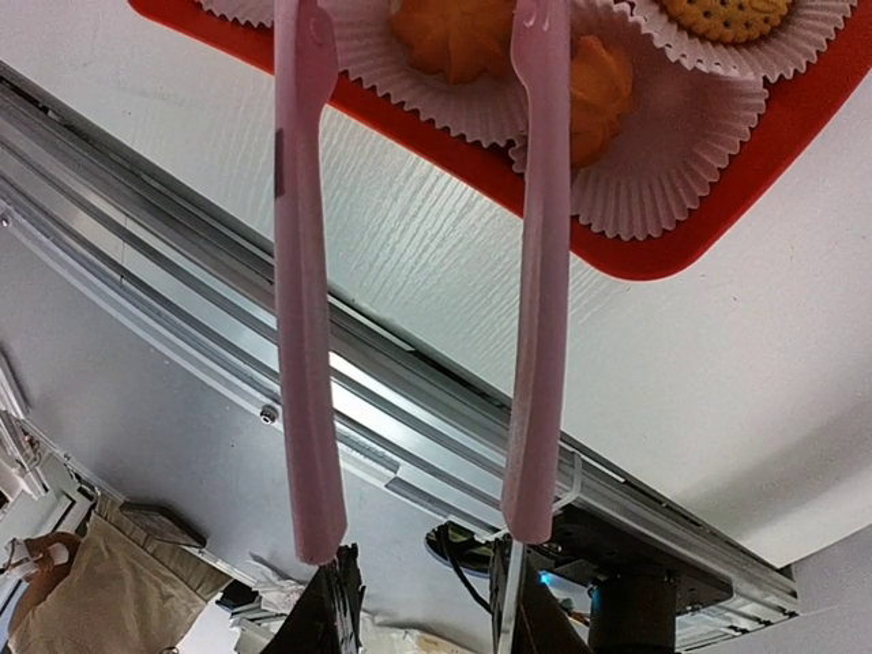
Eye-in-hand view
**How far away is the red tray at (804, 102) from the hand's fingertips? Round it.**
The gap is 15cm.

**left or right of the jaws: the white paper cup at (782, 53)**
Right for the white paper cup at (782, 53).

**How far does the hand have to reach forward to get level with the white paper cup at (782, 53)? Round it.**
5cm in the pointing direction.

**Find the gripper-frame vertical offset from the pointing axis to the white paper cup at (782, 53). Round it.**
The gripper should go 12cm up.

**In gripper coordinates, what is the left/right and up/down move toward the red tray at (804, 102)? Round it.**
Move the gripper 10cm right and 10cm up.

